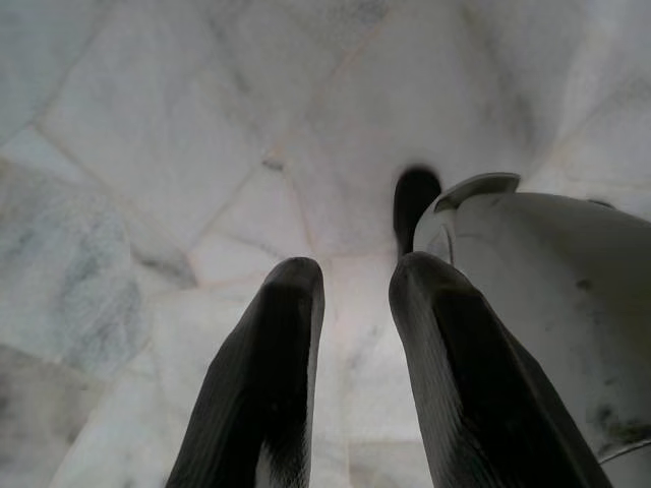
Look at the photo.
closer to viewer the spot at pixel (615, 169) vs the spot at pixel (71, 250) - The spot at pixel (615, 169)
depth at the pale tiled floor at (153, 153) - 0.657 meters
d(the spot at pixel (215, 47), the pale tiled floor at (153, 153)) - 0.190 meters
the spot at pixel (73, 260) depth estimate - 0.709 meters
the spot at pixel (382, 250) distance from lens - 0.653 meters
